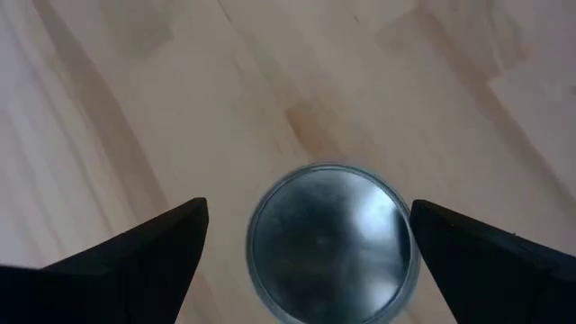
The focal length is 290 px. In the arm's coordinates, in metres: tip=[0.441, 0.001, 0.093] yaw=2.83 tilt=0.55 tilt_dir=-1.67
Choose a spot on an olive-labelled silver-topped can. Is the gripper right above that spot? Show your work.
Olive-labelled silver-topped can: pixel (315, 234)
Where the gripper would land: (317, 216)
Error right in the picture ≈ -0.001 m
Error up in the picture ≈ -0.008 m
Picture right, in the arm's axes = (cos(yaw), sin(yaw)) = (cos(2.83), sin(2.83)) = (-0.952, 0.307)
Picture up, in the arm's axes = (-sin(yaw), cos(yaw)) = (-0.307, -0.952)
Move = error right × picture right + error up × picture up = -0.001 × (-0.952, 0.307) + (-0.008) × (-0.307, -0.952) = (0.003, 0.007) m
New position = tip + move = (0.441, 0.001) + (0.003, 0.007) = (0.444, 0.008) m
Distance to move = √(0.003² + 0.007²) = 0.008 m
Lined up (within 0.02 m)? 0.008 < 0.02, so yes
